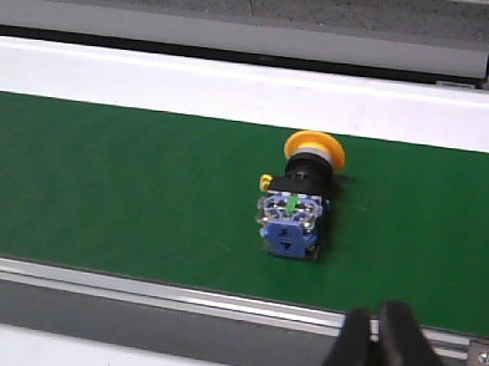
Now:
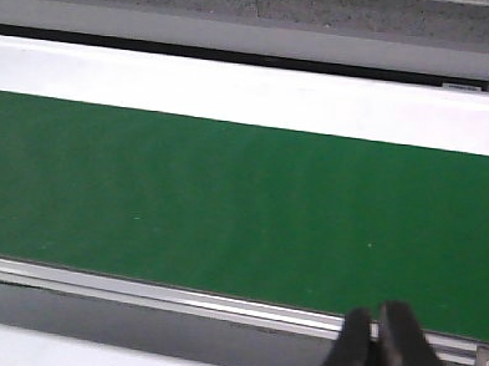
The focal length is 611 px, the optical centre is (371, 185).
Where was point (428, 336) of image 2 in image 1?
[425, 332]
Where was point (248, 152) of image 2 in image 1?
[243, 150]
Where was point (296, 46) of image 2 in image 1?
[291, 45]
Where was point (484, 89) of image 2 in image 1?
[478, 86]
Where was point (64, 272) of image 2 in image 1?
[61, 270]
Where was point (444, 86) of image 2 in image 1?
[438, 84]
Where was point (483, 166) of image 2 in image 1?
[476, 163]
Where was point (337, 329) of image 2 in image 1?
[338, 326]
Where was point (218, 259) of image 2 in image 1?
[214, 257]
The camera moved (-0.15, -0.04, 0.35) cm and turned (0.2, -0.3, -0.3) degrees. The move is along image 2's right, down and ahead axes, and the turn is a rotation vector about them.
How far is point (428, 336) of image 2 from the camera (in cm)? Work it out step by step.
Same point in image 1: (425, 332)
Lens distortion: small
Without the rotation = (425, 332) rotated by (-0.2, 0.3, 0.3) degrees = (427, 335)
Shift in x = 427 − 428 = -1 px, too small to triangulate
Estimated depth ≈ 31.0 cm
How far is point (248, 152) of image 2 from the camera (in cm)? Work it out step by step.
Same point in image 1: (243, 150)
Lens distortion: small
Without the rotation = (243, 150) rotated by (-0.2, 0.3, 0.3) degrees = (247, 152)
Shift in x = 247 − 248 = -1 px, too small to triangulate
Estimated depth ≈ 41.5 cm
